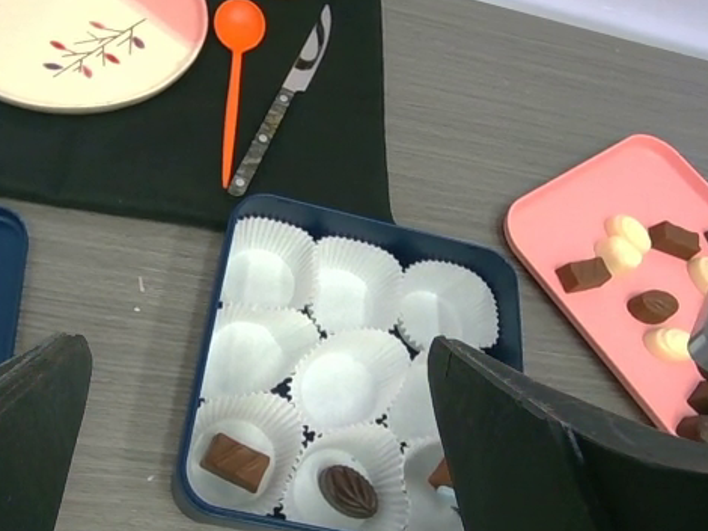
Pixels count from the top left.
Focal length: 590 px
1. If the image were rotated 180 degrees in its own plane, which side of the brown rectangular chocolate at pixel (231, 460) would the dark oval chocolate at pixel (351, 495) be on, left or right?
Left
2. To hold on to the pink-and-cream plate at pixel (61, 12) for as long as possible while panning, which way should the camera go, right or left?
Left
